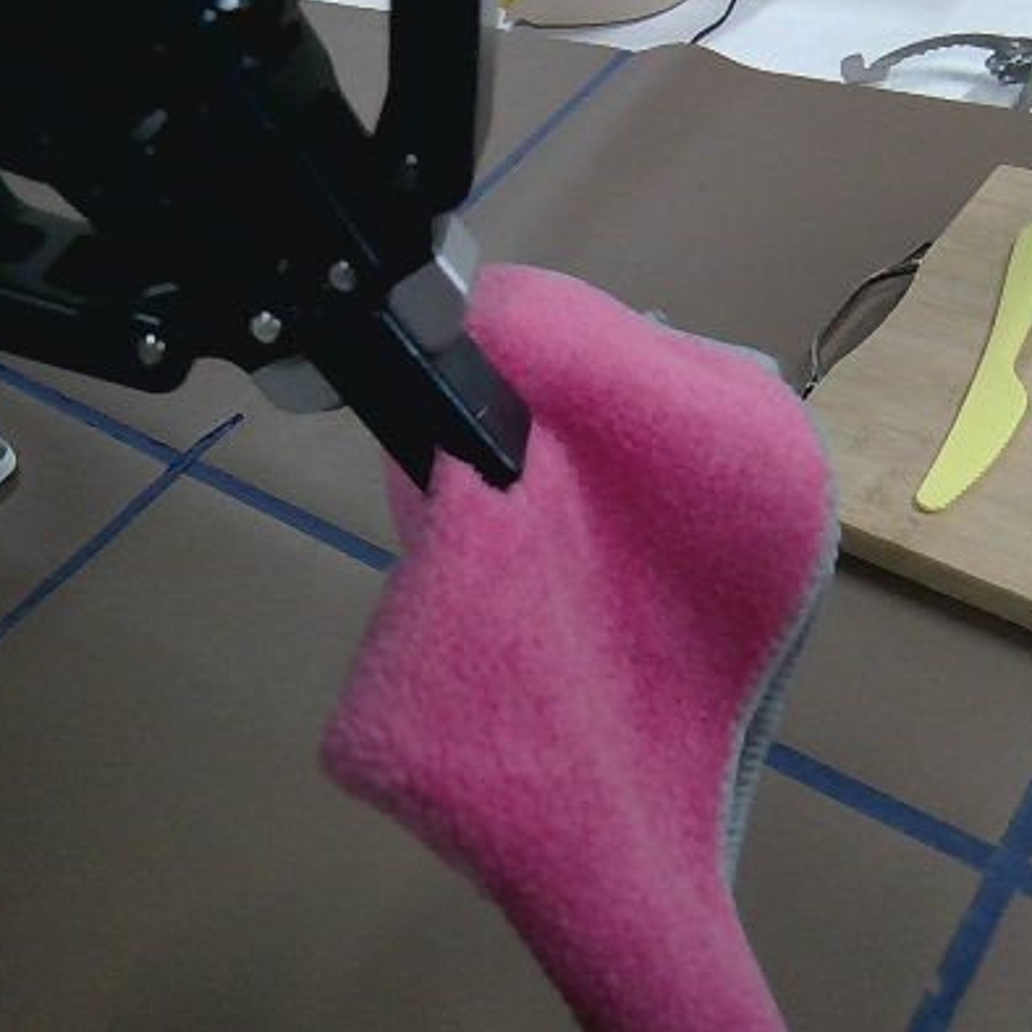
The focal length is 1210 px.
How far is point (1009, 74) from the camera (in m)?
0.841
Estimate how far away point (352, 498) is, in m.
0.546
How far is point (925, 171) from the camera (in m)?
0.621
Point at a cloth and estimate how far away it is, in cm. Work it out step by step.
Pixel: (561, 705)
Edge pixels: (564, 995), (594, 289)
Size in pixels = √((594 - 564)² + (995 - 289)²) = 707 px
Physical size ≈ 12.6 cm
Distance = focal length · physical size / size in pixels = 1210 · 12.6 / 707 = 21.6 cm
